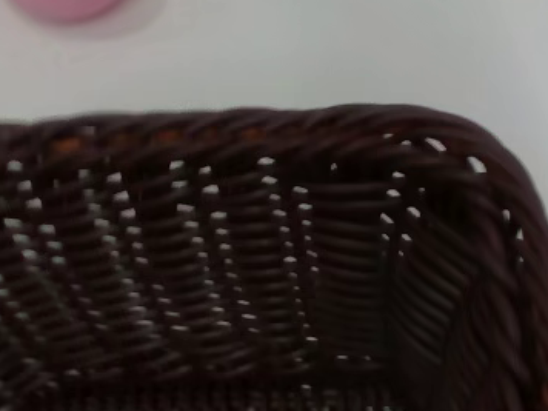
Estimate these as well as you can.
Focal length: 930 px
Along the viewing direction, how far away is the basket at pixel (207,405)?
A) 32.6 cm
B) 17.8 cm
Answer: A)
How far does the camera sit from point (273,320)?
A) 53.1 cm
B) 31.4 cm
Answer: B)
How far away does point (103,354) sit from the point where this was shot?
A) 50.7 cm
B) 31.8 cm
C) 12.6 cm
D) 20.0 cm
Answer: B)
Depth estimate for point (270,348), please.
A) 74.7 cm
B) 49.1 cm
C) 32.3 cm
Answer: C)
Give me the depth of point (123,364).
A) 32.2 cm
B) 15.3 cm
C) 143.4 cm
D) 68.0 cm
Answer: A)
